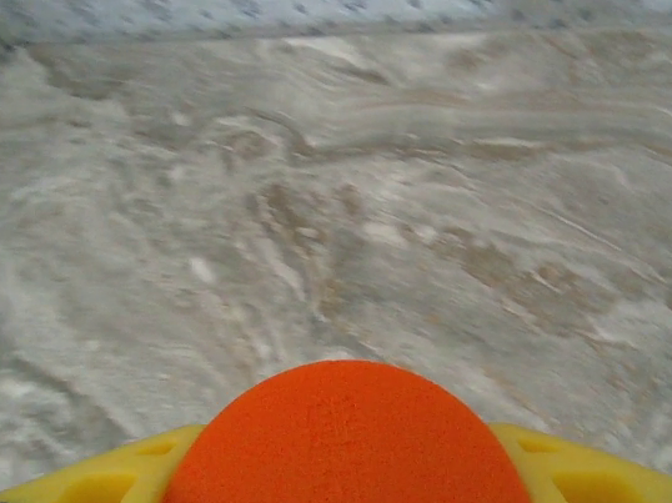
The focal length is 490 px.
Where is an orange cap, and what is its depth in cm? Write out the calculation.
Pixel: (345, 461)
Opposite edges: (181, 462), (510, 462)
Apparent size = 510 - 181 = 329 px
Actual size ~ 4.6 cm
Depth = focal length * actual size / apparent size = 490 * 4.6 / 329 = 6.9 cm
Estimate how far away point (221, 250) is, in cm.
40.9
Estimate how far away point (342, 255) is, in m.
0.37
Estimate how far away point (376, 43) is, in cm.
44.7
